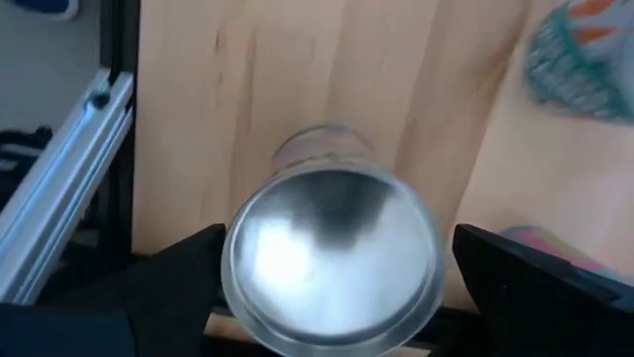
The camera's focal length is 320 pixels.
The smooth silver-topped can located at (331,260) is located 1 cm from the end effector's fingertips.
